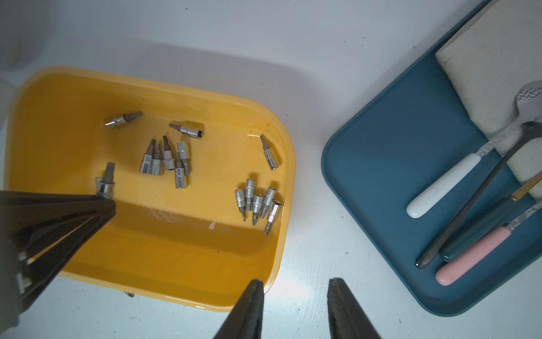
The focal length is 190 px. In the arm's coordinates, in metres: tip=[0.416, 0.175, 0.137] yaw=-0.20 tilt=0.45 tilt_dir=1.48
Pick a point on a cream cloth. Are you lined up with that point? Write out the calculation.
Cream cloth: at (493, 59)
Going straight down, the gripper lands at: (287, 238)
Offset right in the picture ≈ 0.193 m
Offset up in the picture ≈ 0.152 m
Picture right, in the arm's axes = (cos(yaw), sin(yaw)) = (cos(-0.20), sin(-0.20)) = (0.980, -0.199)
Picture up, in the arm's axes = (-sin(yaw), cos(yaw)) = (0.199, 0.980)
Move = offset right · picture right + offset up · picture up = 0.193 · (0.980, -0.199) + 0.152 · (0.199, 0.980) = (0.219, 0.111) m
Goal = tip + move = (0.416, 0.175) + (0.219, 0.111) = (0.635, 0.286) m
Distance to move = √(0.219² + 0.111²) = 0.246 m
Lined up (within 0.02 m)? 0.246 ≥ 0.02, so no
